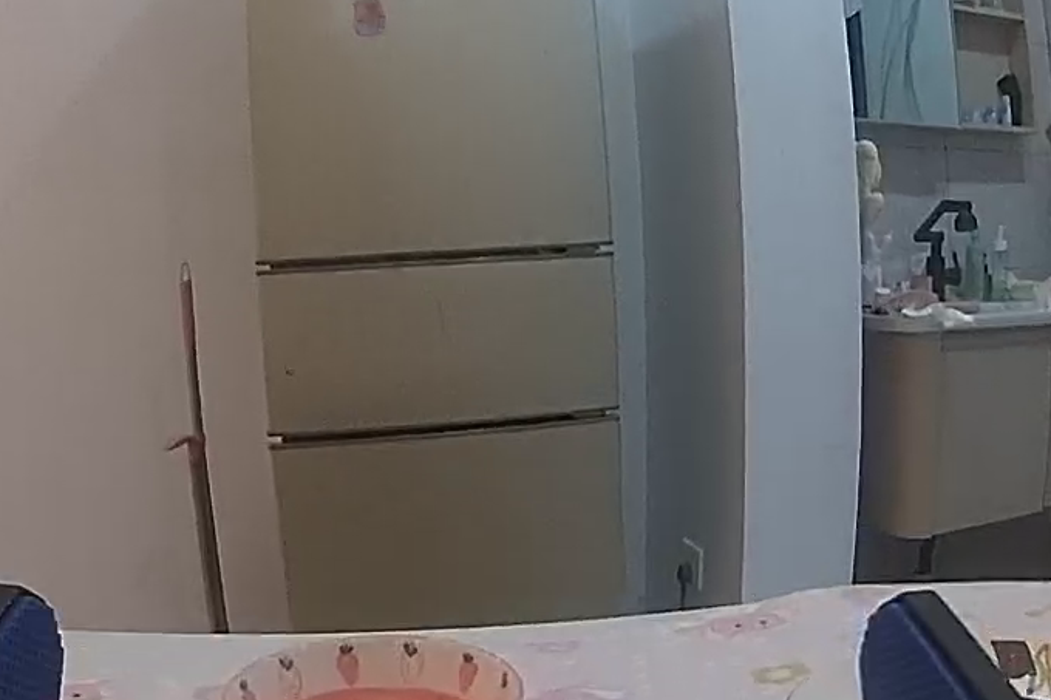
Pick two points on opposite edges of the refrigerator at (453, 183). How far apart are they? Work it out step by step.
True span: about 51.2 cm
Opposite edges: (256, 193), (607, 176)
Span in pixels = sqrt((607 - 256)^2 + (193 - 176)^2) = 351 px
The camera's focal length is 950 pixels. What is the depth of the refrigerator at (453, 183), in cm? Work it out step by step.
Depth = focal length * true span / span in pixels = 950 * 51.2 / 351 = 138.6 cm
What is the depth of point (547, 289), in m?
1.385
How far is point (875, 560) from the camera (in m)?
2.000
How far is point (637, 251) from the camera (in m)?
1.946
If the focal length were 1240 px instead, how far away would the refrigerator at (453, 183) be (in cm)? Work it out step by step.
Depth = focal length * true span / span in pixels = 1240 * 51.2 / 351 = 180.9 cm
